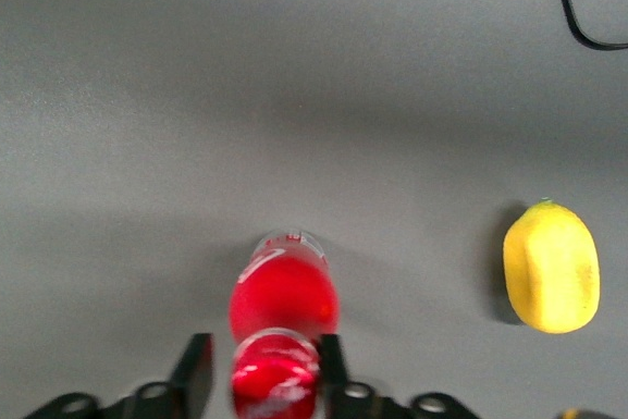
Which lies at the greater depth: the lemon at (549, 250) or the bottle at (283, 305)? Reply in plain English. Of the lemon at (549, 250) and the bottle at (283, 305), the one with the larger depth is the lemon.
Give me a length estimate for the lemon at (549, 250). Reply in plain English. The actual length of the lemon at (549, 250) is close to 0.084 m.
